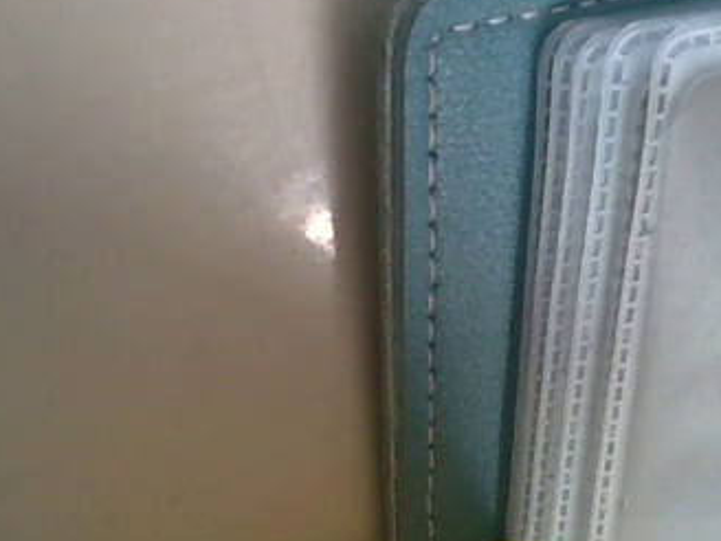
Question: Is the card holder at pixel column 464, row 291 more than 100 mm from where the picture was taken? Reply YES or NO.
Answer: NO

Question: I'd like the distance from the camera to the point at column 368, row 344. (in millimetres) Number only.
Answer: 76

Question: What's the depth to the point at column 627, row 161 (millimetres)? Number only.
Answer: 69

